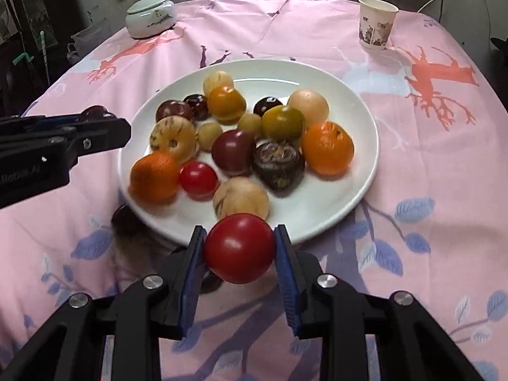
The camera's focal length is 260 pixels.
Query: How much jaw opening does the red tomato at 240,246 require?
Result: I'd say 3.1 centimetres.
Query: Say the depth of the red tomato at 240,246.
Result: Around 10.6 centimetres.
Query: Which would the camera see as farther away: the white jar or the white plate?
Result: The white jar lies farther out.
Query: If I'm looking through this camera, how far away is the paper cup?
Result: Approximately 32.4 centimetres.
